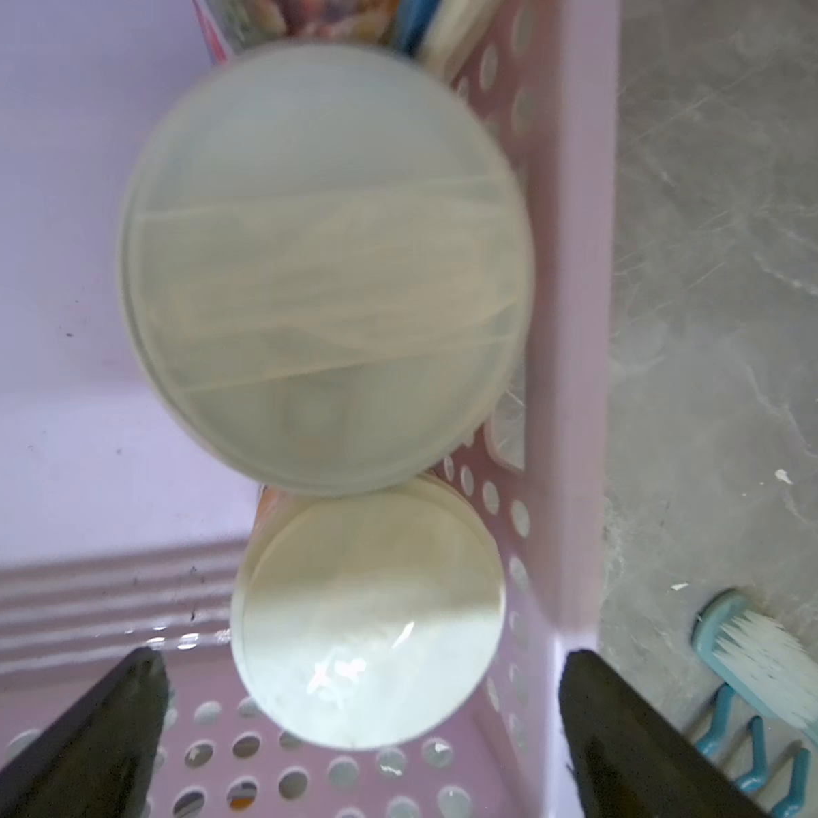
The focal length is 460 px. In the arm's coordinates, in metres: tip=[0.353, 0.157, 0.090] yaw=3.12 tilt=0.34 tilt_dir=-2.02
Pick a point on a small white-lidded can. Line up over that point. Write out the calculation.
Small white-lidded can: pixel (367, 623)
Where the gripper would land: (351, 635)
Gap right in the image ≈ 0.004 m
Gap up in the image ≈ 0.003 m
Image right, in the arm's axes = (cos(yaw), sin(yaw)) = (cos(3.12), sin(3.12)) = (-1.000, 0.022)
Image up, in the arm's axes = (-sin(yaw), cos(yaw)) = (-0.022, -1.000)
Move = gap right * image right + gap up * image up = 0.004 * (-1.000, 0.022) + 0.003 * (-0.022, -1.000) = (-0.004, -0.003) m
Target = tip + move = (0.353, 0.157) + (-0.004, -0.003) = (0.349, 0.154) m
Length of the move = sqrt((-0.004)^2 + (-0.003)^2) = 0.005 m
Lined up already (within 0.02 m)? 0.005 < 0.02, so yes
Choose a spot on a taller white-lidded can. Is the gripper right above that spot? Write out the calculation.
Taller white-lidded can: pixel (324, 283)
Where the gripper would land: (351, 635)
Gap right in the image ≈ -0.007 m
Gap up in the image ≈ 0.073 m
Image right, in the arm's axes = (cos(yaw), sin(yaw)) = (cos(3.12), sin(3.12)) = (-1.000, 0.022)
Image up, in the arm's axes = (-sin(yaw), cos(yaw)) = (-0.022, -1.000)
Move = gap right * image right + gap up * image up = -0.007 * (-1.000, 0.022) + 0.073 * (-0.022, -1.000) = (0.005, -0.073) m
Target = tip + move = (0.353, 0.157) + (0.005, -0.073) = (0.358, 0.084) m
Length of the move = sqrt(0.005^2 + (-0.073)^2) = 0.073 m
Lined up (within 0.02 m)? 0.073 >= 0.02, so no
